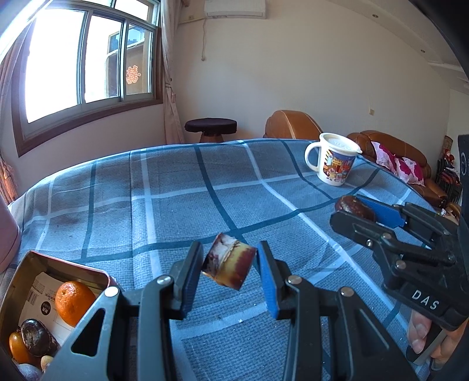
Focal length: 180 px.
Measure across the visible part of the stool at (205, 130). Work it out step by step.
Actual span ≈ 56.8 cm
Edges: (185, 130), (236, 130)
Span in pixels = 236 - 185 = 51 px
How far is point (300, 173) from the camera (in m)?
0.38
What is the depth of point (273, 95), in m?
2.01
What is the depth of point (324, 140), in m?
0.32
